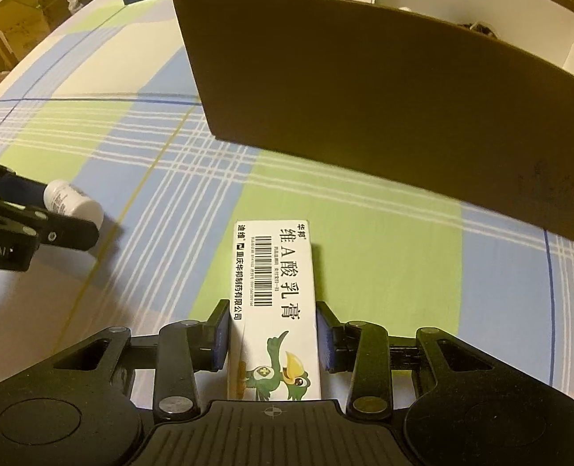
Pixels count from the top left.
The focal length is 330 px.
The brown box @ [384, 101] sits 163 millimetres from the camera.
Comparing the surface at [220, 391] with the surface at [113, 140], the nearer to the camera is the surface at [220, 391].
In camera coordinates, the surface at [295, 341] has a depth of 123 millimetres.
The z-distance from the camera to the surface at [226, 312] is 125 millimetres.
